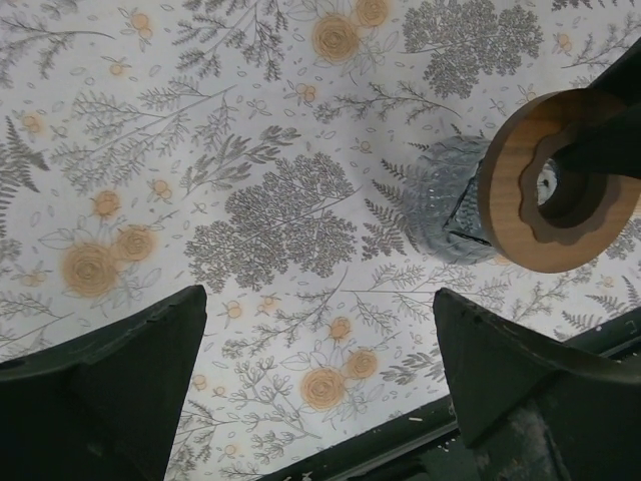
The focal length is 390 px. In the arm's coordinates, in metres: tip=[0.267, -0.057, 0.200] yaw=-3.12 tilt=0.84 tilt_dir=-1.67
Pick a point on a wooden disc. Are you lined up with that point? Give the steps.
Wooden disc: pixel (557, 241)
Where the gripper would land if lowered vertically: (291, 258)
Offset right in the picture ≈ 0.140 m
Offset up in the picture ≈ 0.020 m
Picture right, in the arm's axes = (cos(yaw), sin(yaw)) = (cos(-3.12), sin(-3.12)) = (-1.000, -0.022)
Picture up, in the arm's axes = (-sin(yaw), cos(yaw)) = (0.022, -1.000)
Move = offset right * picture right + offset up * picture up = 0.140 * (-1.000, -0.022) + 0.020 * (0.022, -1.000) = (-0.140, -0.023) m
Target = tip + move = (0.267, -0.057) + (-0.140, -0.023) = (0.127, -0.080) m
Length of the move = sqrt((-0.140)^2 + (-0.023)^2) = 0.142 m
Lined up (within 0.02 m)? 0.142 >= 0.02, so no
